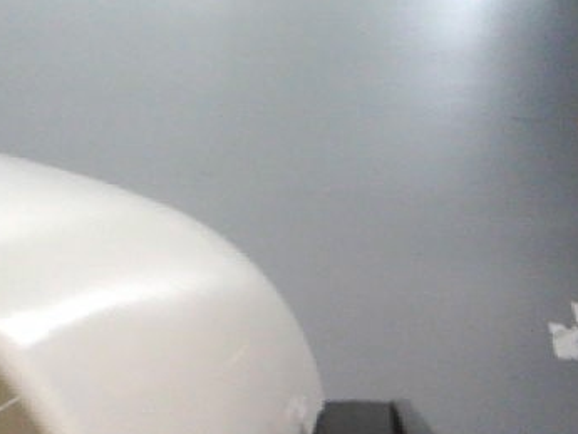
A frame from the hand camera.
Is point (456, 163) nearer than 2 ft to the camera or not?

no

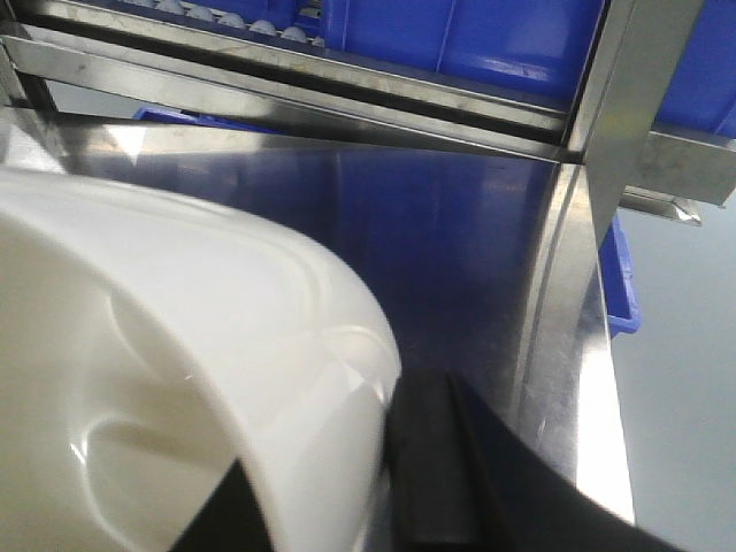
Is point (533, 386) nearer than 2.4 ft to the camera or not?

yes

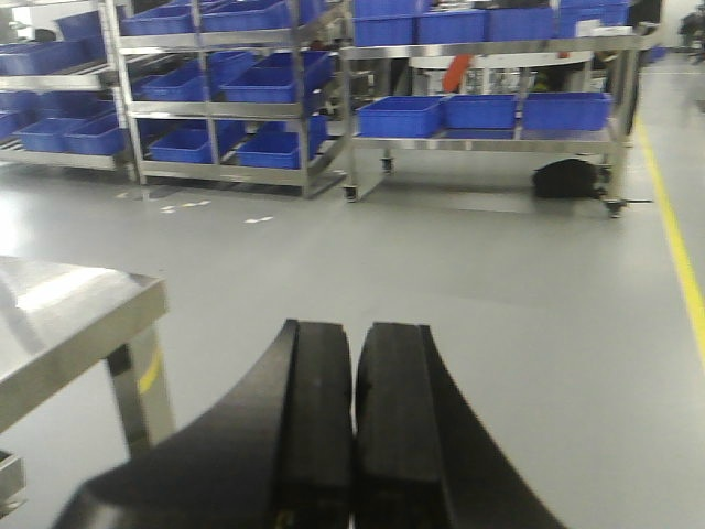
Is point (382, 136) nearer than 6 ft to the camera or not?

no

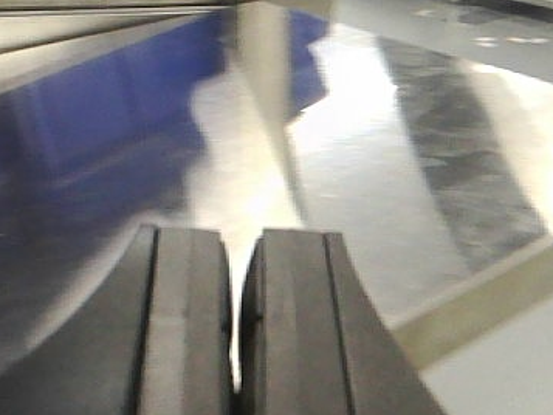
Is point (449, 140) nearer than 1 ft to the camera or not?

no

